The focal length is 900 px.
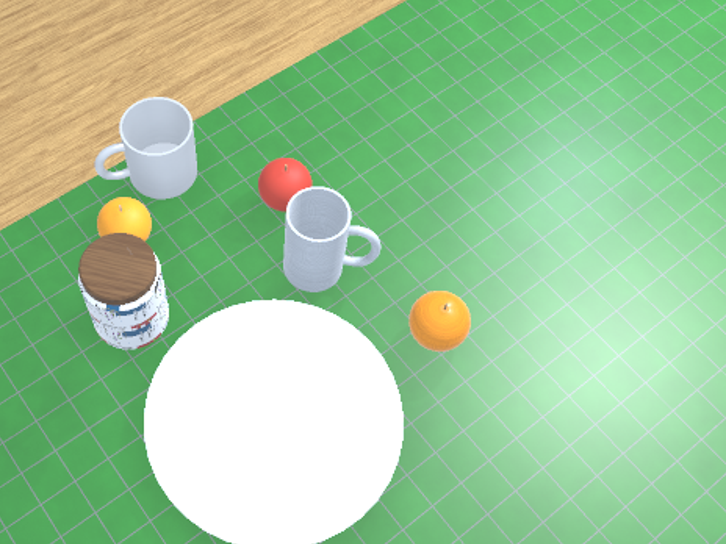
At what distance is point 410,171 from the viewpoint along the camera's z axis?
1094 millimetres

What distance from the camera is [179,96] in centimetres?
217.1

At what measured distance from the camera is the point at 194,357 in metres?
0.94

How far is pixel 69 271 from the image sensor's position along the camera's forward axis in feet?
3.23

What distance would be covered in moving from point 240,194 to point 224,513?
376 millimetres

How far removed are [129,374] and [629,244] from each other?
58.9 centimetres

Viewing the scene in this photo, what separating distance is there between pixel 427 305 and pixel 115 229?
346mm

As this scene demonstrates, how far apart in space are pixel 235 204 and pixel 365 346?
9.34 inches

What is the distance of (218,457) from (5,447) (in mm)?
216

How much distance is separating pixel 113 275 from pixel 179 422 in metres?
0.17

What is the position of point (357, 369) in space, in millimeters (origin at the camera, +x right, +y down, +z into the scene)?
(-6, 103, 951)

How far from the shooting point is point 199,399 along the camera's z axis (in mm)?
924

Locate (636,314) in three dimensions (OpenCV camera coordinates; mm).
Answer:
(301, 47, 1032)

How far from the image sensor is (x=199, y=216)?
40.70 inches

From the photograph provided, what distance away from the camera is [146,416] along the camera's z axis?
893mm

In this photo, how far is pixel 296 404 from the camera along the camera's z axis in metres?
0.94

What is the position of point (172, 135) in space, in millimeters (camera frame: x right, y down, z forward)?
(-227, -164, 1057)

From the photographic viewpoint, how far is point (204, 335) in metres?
0.95
